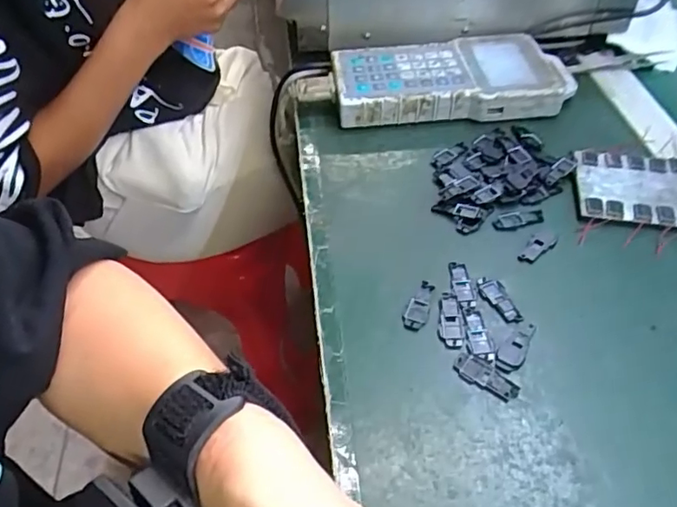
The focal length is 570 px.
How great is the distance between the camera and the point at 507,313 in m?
0.381

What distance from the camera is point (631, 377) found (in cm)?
35.1

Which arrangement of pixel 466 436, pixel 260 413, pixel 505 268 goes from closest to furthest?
pixel 260 413
pixel 466 436
pixel 505 268

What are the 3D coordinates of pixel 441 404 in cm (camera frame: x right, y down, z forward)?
(6.1, 8.9, 34.0)

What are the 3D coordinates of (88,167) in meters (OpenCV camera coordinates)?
(-0.294, -0.101, 0.675)

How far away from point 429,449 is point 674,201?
280mm

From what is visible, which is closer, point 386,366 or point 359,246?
point 386,366

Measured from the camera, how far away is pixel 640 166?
46.9 centimetres

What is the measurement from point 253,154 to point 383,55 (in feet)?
0.688

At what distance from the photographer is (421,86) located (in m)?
0.518

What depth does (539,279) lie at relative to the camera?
40.0 cm

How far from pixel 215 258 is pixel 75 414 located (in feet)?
1.709

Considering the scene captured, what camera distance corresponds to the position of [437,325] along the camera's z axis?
1.238 ft

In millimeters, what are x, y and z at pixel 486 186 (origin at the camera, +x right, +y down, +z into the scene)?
(118, -53, 455)

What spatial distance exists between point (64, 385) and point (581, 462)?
0.273 metres

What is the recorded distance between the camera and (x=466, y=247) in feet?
1.387

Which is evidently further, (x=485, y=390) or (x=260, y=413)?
(x=485, y=390)

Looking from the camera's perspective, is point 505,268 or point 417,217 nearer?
point 505,268

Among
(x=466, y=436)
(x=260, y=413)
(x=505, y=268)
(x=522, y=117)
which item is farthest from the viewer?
(x=522, y=117)

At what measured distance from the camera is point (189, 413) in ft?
0.691

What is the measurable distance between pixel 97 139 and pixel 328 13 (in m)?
0.300

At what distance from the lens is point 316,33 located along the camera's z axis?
57.4 cm

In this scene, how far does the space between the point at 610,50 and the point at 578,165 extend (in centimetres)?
19.7
